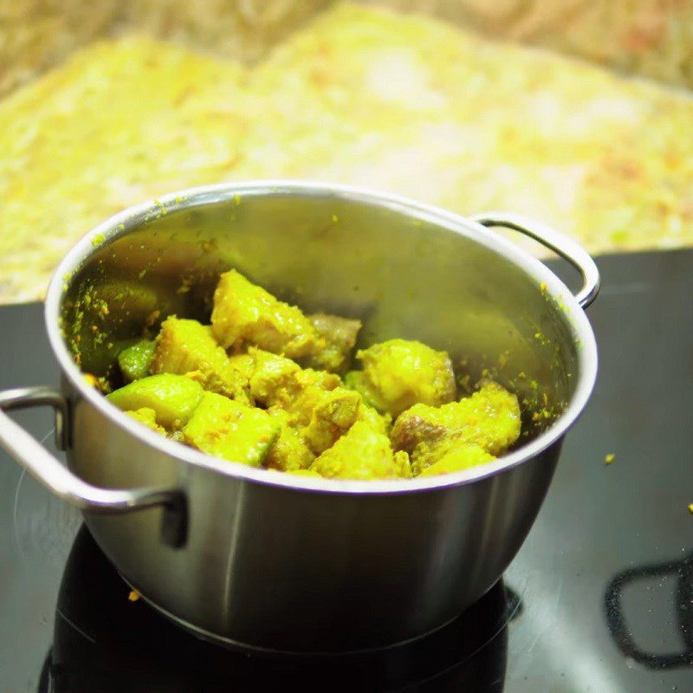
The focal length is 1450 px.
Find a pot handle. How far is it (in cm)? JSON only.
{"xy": [554, 246], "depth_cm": 60.6}
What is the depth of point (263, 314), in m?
0.611
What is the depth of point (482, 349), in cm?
62.7
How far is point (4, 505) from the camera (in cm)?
58.4
